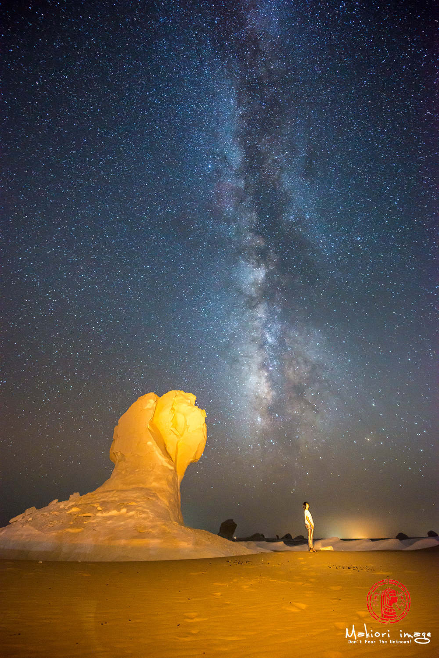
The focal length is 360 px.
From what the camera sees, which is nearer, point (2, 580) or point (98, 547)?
point (2, 580)

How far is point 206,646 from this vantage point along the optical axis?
3834 mm

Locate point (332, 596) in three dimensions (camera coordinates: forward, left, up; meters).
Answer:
(6.09, -1.94, -4.59)

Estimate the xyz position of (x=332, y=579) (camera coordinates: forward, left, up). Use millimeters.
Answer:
(7824, -2491, -5513)

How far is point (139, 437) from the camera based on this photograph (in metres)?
17.8

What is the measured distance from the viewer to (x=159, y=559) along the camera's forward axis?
35.7ft

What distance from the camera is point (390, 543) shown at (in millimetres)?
16969

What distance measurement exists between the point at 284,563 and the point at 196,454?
937 centimetres

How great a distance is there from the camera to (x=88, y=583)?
699 cm

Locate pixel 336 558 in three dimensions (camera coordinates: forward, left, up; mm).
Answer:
(11547, -3790, -7451)

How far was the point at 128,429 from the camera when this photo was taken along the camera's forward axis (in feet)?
59.9

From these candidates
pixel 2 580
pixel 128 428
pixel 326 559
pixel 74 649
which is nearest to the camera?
pixel 74 649

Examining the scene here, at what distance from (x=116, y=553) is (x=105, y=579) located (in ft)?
12.8

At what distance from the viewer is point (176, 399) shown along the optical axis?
62.8 feet

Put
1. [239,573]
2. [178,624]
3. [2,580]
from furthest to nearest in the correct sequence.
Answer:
[239,573] > [2,580] > [178,624]

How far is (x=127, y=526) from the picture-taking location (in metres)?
12.3

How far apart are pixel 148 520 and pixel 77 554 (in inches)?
101

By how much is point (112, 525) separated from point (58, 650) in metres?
9.60

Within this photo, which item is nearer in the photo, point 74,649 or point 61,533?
point 74,649

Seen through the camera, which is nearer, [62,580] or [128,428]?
[62,580]

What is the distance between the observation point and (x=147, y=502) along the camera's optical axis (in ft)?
46.5

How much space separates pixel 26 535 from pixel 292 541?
3999 cm

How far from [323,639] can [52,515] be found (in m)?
12.5
